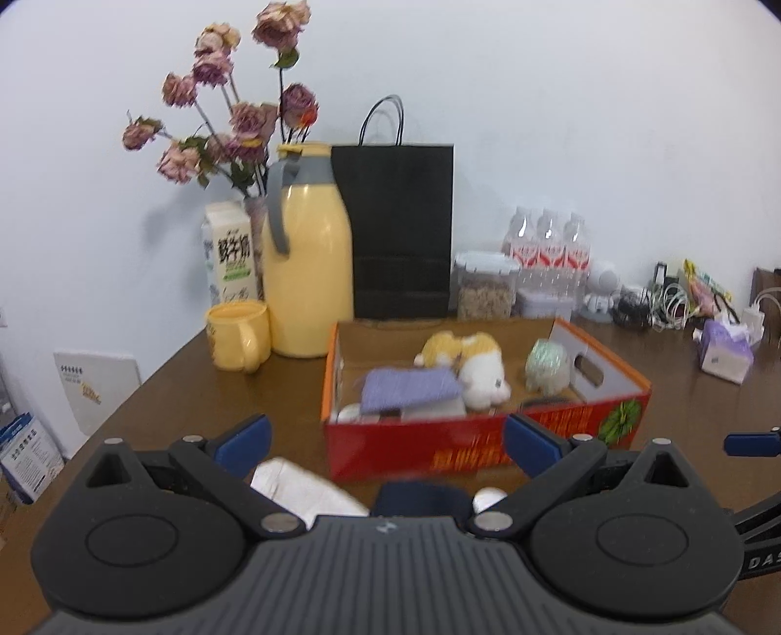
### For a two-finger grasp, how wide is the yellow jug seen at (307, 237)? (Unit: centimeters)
approx. 13.2 cm

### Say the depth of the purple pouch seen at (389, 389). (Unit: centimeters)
approx. 36.2 cm

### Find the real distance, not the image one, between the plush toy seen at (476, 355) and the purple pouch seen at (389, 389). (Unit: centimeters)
approx. 12.7 cm

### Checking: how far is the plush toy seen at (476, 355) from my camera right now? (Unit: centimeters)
approx. 43.0 cm

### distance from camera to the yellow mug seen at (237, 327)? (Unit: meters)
approx. 0.462 m

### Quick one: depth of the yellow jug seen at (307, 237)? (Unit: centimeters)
approx. 47.9 cm

